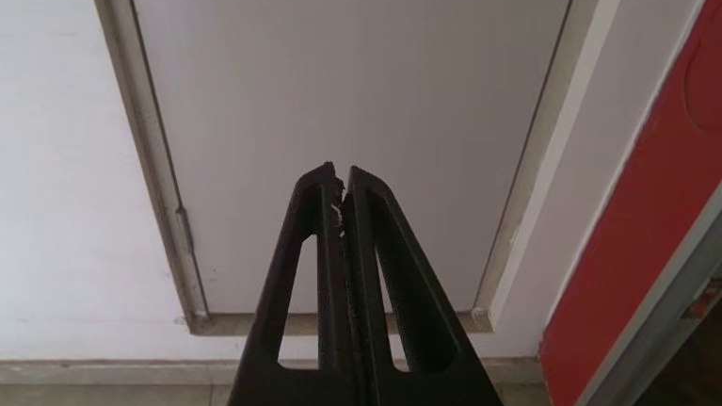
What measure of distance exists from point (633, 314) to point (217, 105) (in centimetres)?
60.8

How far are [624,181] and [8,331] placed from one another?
107.9 centimetres

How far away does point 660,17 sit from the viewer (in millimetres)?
712

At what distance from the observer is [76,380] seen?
46.94 inches

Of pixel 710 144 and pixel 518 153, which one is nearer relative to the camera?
pixel 710 144

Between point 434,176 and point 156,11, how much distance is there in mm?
448

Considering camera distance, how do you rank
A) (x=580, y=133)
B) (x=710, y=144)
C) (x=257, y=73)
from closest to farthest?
(x=710, y=144) → (x=257, y=73) → (x=580, y=133)

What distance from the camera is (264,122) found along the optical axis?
81.2 centimetres

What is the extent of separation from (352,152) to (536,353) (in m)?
0.619

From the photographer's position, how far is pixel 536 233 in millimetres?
963

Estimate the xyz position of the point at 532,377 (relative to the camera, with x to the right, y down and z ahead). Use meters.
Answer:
(0.335, 0.347, 1.263)

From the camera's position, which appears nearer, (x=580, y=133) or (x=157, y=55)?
(x=157, y=55)

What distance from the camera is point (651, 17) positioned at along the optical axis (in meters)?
0.711

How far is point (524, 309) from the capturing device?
1115 mm

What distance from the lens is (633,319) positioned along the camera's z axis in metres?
0.839

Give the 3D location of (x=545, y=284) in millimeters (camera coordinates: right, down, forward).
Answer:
(300, 136, 1059)

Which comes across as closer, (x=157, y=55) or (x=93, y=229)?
(x=157, y=55)

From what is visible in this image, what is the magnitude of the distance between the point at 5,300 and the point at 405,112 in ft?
2.528

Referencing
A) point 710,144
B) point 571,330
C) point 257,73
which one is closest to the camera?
point 710,144

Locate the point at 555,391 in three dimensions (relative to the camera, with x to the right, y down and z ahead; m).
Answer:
(0.331, 0.325, 1.099)

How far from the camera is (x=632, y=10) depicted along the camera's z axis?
70.4 cm

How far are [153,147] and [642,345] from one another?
0.714 metres

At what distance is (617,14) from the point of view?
2.316 feet
